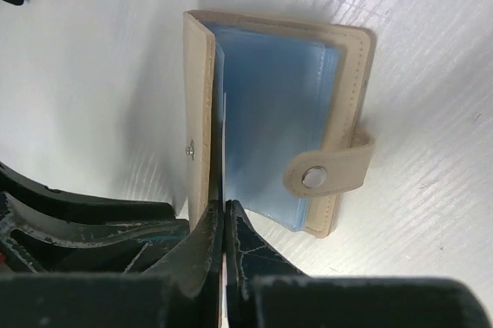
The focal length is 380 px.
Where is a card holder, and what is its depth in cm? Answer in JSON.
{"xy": [277, 71], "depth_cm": 17.0}
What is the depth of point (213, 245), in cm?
9.6
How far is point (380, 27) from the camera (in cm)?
14.4
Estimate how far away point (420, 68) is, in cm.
14.3
